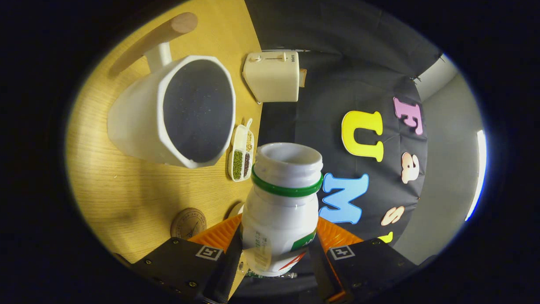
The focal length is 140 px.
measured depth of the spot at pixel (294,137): 78 cm.
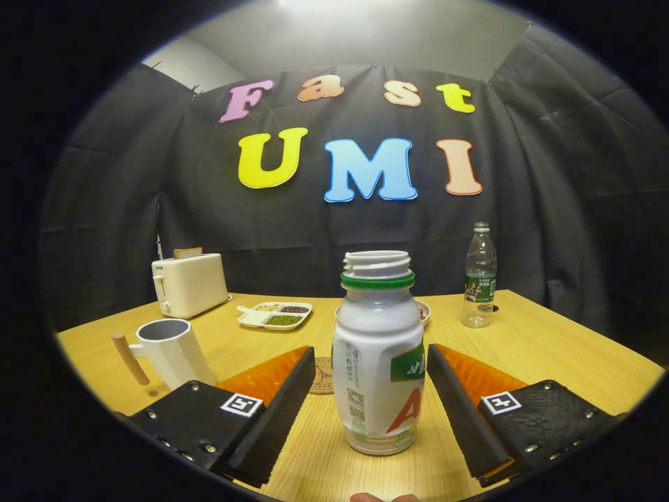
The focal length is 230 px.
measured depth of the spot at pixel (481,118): 73 cm.
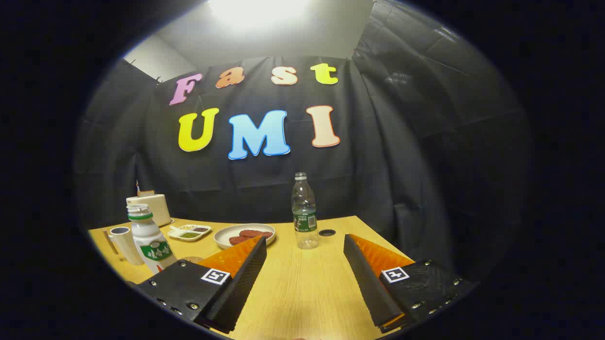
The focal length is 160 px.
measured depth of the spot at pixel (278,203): 82 cm.
